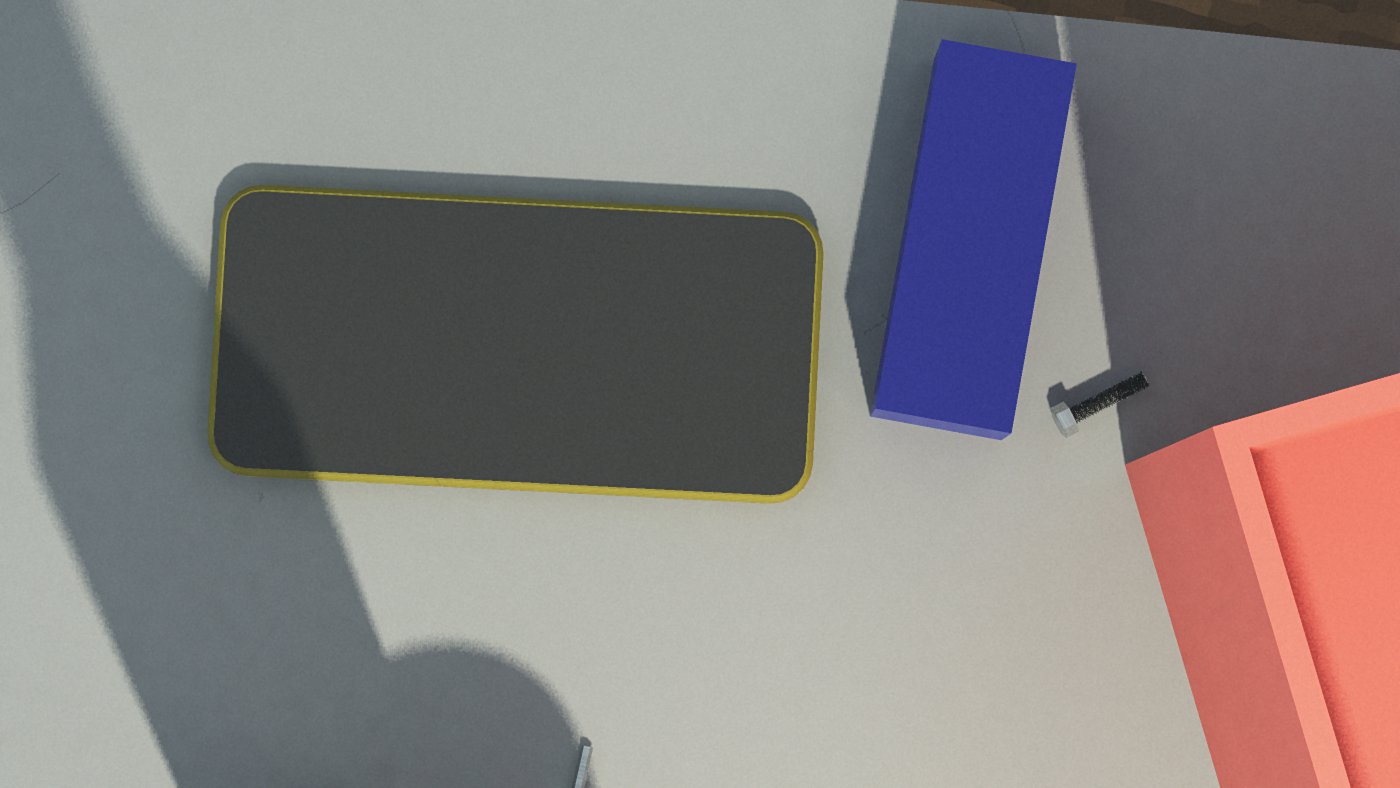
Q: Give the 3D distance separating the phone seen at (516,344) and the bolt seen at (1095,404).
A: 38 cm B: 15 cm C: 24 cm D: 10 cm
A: B: 15 cm
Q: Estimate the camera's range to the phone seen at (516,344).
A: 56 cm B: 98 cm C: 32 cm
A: B: 98 cm
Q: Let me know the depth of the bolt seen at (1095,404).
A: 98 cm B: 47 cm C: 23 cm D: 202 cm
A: A: 98 cm
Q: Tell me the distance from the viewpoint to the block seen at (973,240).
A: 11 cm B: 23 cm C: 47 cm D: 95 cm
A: D: 95 cm
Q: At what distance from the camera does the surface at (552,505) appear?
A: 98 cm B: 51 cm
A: A: 98 cm
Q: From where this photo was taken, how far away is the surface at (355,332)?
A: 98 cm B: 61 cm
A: A: 98 cm
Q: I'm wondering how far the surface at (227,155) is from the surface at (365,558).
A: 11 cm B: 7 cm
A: A: 11 cm
